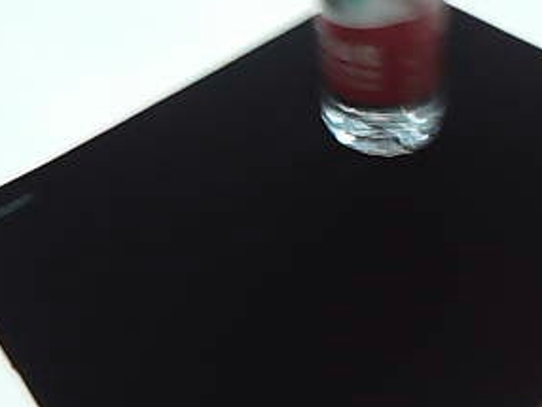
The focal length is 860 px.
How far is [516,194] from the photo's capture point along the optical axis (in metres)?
0.47

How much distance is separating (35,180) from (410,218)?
21.6 centimetres

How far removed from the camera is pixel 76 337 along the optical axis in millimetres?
420

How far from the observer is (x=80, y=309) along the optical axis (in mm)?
432

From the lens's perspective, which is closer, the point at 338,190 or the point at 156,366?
the point at 156,366

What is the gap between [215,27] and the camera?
59.7cm

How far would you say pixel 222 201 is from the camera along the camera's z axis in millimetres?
476

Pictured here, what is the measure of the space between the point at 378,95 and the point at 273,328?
13.6 cm

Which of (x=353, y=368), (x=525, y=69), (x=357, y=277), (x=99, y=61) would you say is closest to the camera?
(x=353, y=368)

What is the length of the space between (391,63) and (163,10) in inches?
9.13

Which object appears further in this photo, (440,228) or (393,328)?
(440,228)

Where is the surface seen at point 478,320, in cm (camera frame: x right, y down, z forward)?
(9.3, 5.3, 41.3)

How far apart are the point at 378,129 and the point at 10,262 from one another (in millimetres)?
213

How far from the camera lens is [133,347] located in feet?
1.36

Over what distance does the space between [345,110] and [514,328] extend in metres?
0.14

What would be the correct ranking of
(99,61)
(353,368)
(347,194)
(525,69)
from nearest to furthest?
1. (353,368)
2. (347,194)
3. (525,69)
4. (99,61)

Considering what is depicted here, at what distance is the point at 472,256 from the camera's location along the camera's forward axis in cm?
43.8

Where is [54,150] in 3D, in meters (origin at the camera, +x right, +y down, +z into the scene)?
(-0.134, -0.032, 0.522)

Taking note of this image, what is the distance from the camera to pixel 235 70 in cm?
55.6

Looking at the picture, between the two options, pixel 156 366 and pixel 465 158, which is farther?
pixel 465 158

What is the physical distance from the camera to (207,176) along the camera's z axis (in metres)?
0.49

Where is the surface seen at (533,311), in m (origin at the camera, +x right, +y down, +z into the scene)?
(0.117, 0.048, 0.415)
